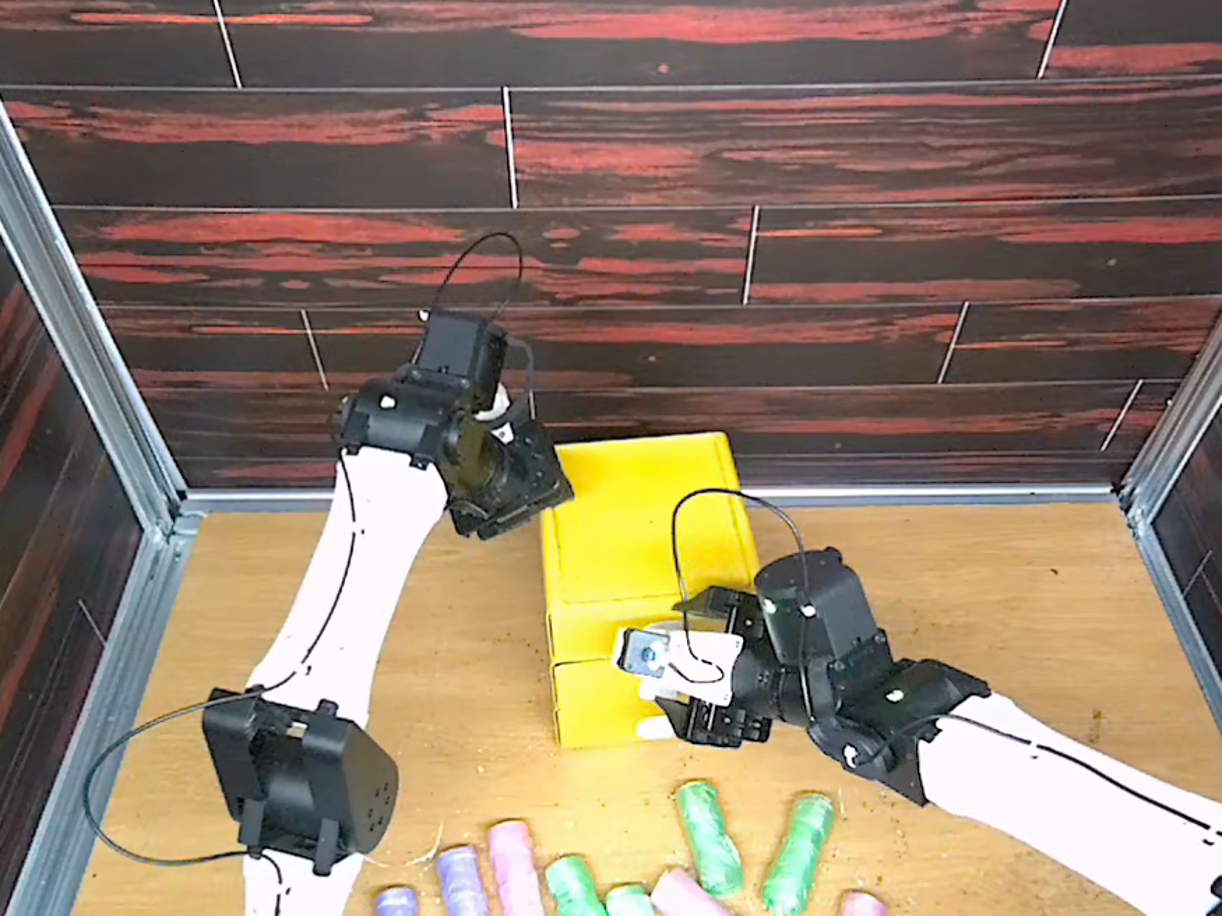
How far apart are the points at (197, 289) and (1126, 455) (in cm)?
106.9
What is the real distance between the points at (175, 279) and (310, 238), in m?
0.15
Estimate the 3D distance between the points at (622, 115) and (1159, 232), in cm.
53.2
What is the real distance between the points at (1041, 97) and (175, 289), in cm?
82.6
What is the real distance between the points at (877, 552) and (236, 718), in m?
0.80
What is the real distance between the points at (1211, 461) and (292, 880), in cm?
108.4
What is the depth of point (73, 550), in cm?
107.6
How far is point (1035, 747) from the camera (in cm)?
56.5
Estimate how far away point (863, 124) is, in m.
0.90
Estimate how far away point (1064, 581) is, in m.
1.15
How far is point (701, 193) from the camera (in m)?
0.94
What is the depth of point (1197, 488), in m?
1.17
